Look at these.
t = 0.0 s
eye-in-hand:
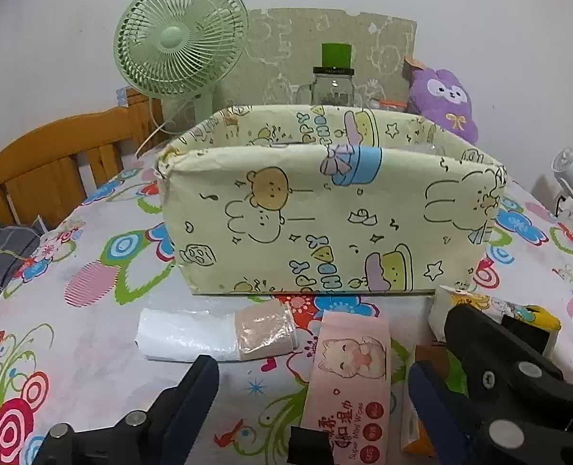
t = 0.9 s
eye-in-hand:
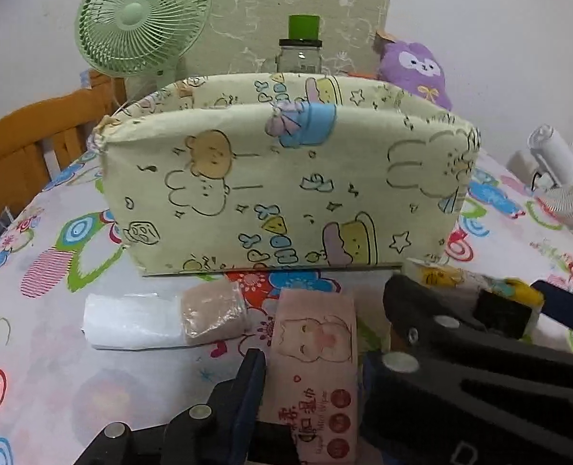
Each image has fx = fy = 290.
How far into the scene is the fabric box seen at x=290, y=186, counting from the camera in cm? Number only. 13.8
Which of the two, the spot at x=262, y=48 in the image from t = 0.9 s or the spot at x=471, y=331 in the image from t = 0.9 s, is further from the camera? spot at x=262, y=48 in the image from t = 0.9 s
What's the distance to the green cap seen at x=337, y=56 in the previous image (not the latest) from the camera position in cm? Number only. 43.7
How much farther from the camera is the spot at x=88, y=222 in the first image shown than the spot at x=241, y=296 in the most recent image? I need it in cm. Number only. 16.3
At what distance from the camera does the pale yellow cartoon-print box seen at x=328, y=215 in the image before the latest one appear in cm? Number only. 15.1
